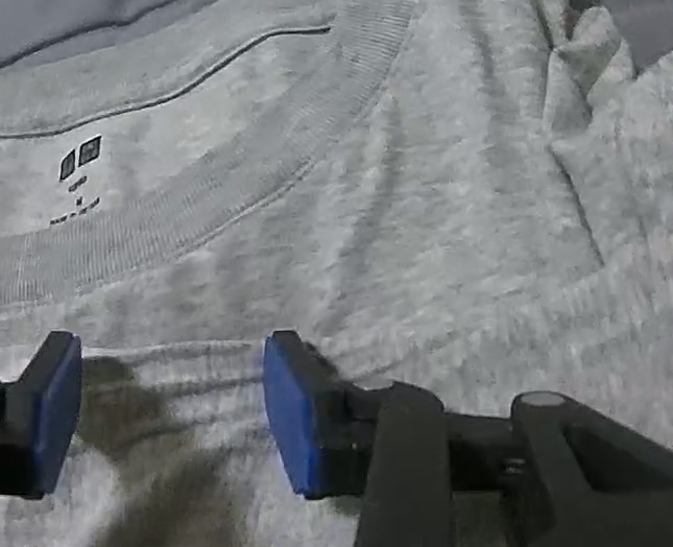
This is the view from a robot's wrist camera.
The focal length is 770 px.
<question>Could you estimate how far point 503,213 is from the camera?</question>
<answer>The depth is 14.6 cm.</answer>
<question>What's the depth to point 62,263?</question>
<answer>Estimated at 18.1 cm.</answer>
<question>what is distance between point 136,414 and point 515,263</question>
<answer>Looks like 8.0 cm.</answer>
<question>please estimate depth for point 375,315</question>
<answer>Depth: 14.9 cm.</answer>
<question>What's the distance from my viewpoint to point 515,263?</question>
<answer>13.7 cm, roughly.</answer>
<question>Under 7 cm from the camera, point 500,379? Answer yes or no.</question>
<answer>No.</answer>
